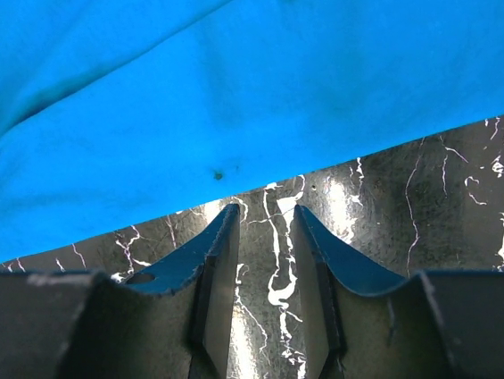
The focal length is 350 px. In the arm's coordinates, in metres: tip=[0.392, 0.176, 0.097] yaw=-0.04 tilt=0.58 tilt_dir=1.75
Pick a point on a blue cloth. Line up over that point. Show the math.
Blue cloth: pixel (157, 83)
Spot straight below the gripper: (284, 161)
Error right in the image: about -0.078 m
Error up in the image: about 0.049 m
Image right, in the arm's axes = (cos(yaw), sin(yaw)) = (cos(-0.04), sin(-0.04)) = (0.999, -0.040)
Image up, in the arm's axes = (-sin(yaw), cos(yaw)) = (0.040, 0.999)
Move = error right * image right + error up * image up = -0.078 * (0.999, -0.040) + 0.049 * (0.040, 0.999) = (-0.076, 0.052) m
Goal = tip + move = (0.392, 0.176) + (-0.076, 0.052) = (0.316, 0.228) m
Distance to move = sqrt((-0.076)^2 + 0.052^2) = 0.092 m
Lined up before the move (within 0.02 m)? 0.092 >= 0.02, so no
